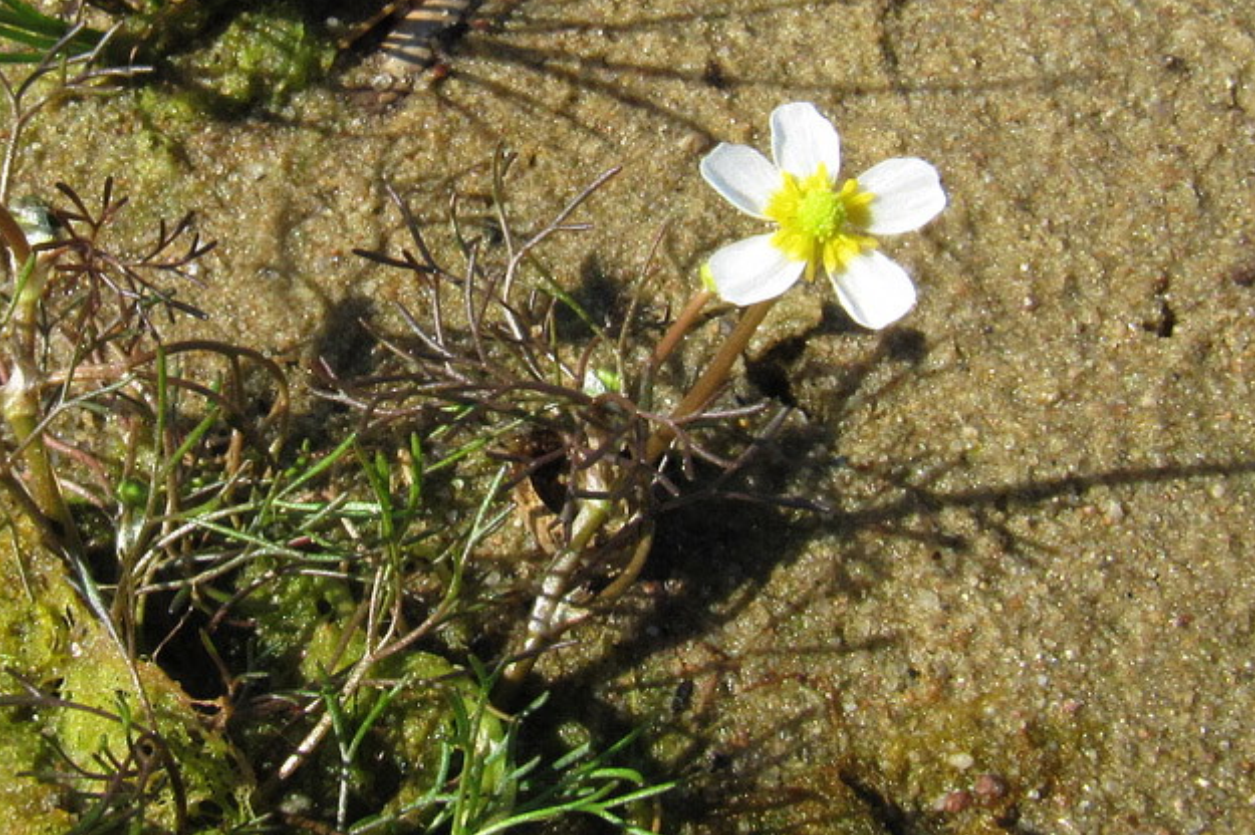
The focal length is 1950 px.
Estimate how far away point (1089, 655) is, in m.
0.144
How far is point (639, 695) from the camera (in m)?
0.146
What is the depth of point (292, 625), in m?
0.146
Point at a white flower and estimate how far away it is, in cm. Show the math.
Location: (818, 217)
Edge pixels: (703, 177), (916, 290)
Span in pixels = sqrt((916 - 703)^2 + (290 - 177)^2) = 241 px
True span: about 1.5 cm
Distance = focal length * true span / span in pixels = 1950 * 1.5 / 241 = 12.1 cm
